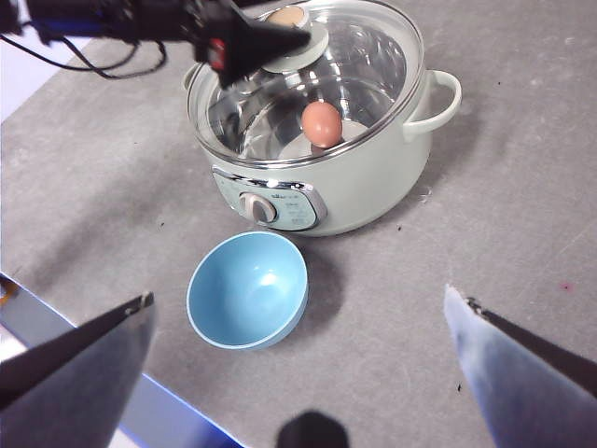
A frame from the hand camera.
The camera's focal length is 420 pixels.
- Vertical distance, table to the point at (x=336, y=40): 11.9 cm
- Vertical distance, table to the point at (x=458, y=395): 0.0 cm
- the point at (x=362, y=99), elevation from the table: 5.0 cm
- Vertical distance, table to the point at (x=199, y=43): 20.9 cm
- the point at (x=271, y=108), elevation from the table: 6.4 cm
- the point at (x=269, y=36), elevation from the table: 19.0 cm
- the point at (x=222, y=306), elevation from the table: 1.7 cm
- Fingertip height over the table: 27.0 cm
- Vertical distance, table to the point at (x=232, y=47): 19.4 cm
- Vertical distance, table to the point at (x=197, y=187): 0.0 cm
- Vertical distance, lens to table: 39.3 cm
